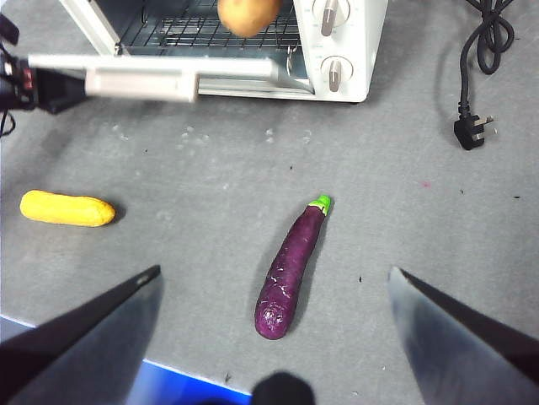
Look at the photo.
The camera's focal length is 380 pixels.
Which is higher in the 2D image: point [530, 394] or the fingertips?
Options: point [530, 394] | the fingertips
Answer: the fingertips
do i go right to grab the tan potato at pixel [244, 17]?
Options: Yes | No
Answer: No
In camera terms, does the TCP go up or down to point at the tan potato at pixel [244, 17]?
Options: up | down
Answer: up
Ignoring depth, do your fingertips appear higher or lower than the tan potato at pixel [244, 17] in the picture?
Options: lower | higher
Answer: lower
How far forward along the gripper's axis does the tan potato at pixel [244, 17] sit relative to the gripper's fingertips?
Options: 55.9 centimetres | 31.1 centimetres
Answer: 31.1 centimetres
